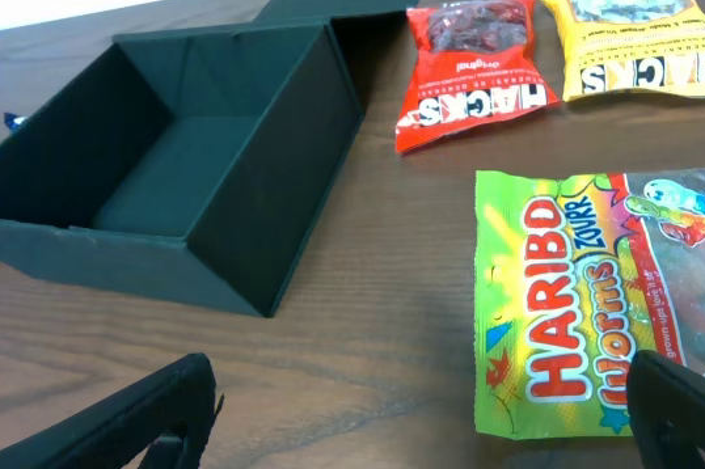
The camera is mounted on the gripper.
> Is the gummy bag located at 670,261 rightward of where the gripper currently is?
yes
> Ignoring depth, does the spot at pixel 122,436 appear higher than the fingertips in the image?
No.
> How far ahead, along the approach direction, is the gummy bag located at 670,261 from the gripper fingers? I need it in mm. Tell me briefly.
Roughly 99 millimeters ahead of the tips.
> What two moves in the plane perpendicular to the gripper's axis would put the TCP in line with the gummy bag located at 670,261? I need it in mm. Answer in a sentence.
Go 117 millimeters right and 22 millimeters down.
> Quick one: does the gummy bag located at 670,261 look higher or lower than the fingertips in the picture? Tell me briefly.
In the picture, the gummy bag located at 670,261 appears higher than the fingertips.
